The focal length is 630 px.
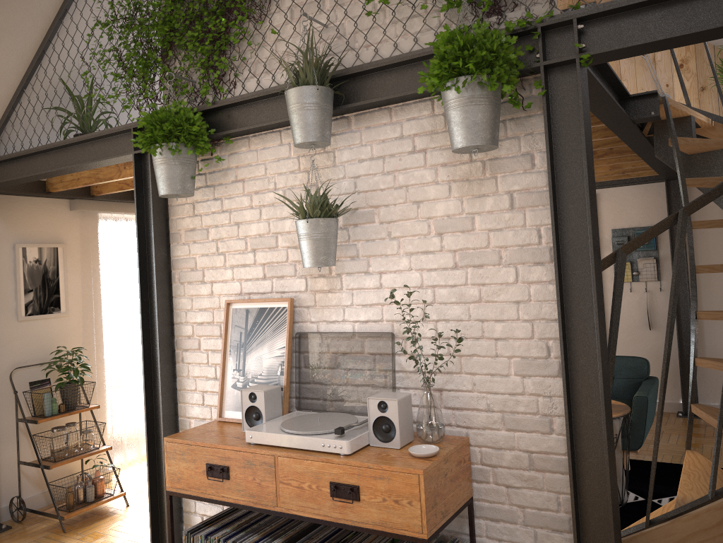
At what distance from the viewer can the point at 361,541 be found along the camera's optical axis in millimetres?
2533

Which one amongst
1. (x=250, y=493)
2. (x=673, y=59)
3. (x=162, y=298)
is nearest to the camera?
(x=250, y=493)

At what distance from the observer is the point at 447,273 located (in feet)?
8.41

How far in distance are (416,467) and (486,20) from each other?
170cm

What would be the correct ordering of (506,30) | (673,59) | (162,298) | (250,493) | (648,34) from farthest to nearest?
1. (673,59)
2. (162,298)
3. (250,493)
4. (506,30)
5. (648,34)

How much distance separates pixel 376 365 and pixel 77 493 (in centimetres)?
298

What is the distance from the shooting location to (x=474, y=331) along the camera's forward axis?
2.50 m

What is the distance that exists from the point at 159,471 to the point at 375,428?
5.15ft

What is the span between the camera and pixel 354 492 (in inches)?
88.3

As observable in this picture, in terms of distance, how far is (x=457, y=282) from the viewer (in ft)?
8.33

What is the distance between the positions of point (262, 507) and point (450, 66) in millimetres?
1833

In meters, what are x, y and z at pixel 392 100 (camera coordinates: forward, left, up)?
(2.62, -0.13, 0.61)

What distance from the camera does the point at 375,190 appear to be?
2739mm

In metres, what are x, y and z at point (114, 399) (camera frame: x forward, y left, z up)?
(5.30, 2.09, -1.31)

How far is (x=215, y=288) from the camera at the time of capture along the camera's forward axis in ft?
10.6

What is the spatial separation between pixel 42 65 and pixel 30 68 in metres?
0.09

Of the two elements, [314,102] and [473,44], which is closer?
[473,44]

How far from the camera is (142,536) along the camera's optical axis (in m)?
4.06

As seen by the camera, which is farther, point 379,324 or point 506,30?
point 379,324

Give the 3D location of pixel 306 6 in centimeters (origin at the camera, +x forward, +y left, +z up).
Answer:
(293, 26, 112)

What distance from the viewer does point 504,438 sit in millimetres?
2440

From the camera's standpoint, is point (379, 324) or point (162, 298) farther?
point (162, 298)

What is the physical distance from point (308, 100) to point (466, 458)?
5.16 ft
